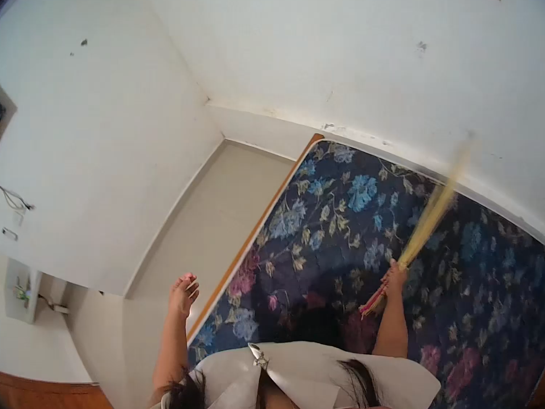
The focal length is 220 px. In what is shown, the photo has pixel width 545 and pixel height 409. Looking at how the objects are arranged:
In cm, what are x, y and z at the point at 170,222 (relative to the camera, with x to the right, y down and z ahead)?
(-96.6, 16.9, 195.1)

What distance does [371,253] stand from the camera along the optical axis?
83.4 centimetres

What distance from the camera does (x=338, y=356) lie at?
26.3 cm

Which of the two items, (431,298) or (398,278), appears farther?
(431,298)

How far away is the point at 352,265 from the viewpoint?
2.773ft

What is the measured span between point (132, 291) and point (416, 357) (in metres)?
2.274

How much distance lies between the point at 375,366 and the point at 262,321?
0.715m

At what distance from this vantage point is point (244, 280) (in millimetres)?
933

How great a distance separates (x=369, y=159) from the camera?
1.025 m

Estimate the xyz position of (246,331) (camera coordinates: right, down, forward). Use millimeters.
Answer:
(-114, 544, 838)

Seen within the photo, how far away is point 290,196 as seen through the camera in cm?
103.7

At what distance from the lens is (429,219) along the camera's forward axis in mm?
589

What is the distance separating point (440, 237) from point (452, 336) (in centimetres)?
45.3

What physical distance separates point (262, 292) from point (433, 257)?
75.4 centimetres

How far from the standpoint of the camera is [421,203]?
0.836 meters

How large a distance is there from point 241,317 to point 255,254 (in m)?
0.292

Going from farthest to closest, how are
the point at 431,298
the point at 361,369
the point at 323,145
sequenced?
1. the point at 323,145
2. the point at 431,298
3. the point at 361,369

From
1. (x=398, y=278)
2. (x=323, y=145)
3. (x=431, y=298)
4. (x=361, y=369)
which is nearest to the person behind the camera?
(x=361, y=369)

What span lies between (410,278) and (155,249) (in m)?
2.043

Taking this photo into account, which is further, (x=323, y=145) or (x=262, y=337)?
(x=323, y=145)

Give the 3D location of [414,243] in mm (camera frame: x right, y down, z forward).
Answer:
(452, 124, 598)

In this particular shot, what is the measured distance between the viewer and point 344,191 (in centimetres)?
97.3
